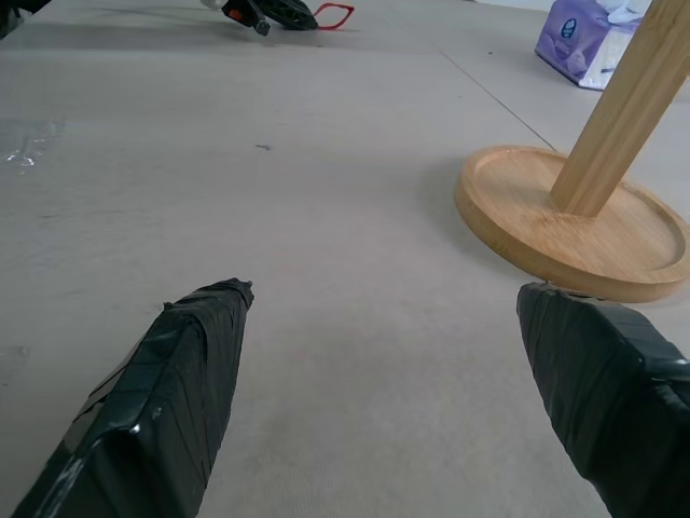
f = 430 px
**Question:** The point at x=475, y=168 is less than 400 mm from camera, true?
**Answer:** Yep

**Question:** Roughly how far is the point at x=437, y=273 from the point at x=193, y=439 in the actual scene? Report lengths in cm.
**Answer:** Roughly 13.7 cm in a straight line.

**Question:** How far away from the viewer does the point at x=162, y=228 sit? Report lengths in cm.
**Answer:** Estimated at 17.9 cm.

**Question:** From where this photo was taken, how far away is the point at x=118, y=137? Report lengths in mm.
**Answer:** It's 227 mm away.

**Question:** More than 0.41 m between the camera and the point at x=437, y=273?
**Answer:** Nope

